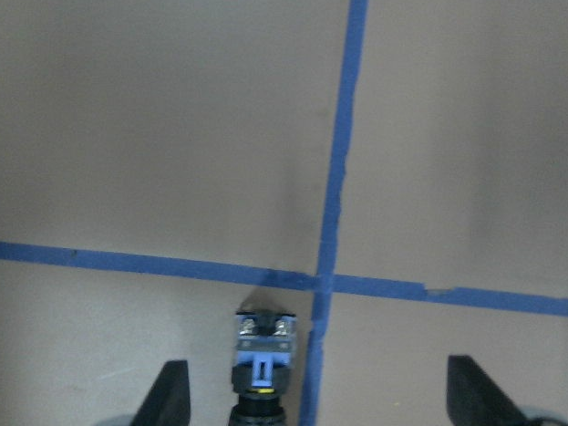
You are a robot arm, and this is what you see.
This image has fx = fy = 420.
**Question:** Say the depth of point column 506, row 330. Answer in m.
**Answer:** Its depth is about 0.227 m.

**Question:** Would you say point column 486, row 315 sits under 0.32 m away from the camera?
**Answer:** yes

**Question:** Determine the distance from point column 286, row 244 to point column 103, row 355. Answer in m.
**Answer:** They're about 0.119 m apart.

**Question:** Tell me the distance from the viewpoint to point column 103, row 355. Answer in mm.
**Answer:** 234 mm from the camera.

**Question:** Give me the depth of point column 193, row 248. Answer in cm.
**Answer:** It's roughly 23.3 cm from the lens.

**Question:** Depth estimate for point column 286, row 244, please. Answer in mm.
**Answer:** Estimated at 231 mm.

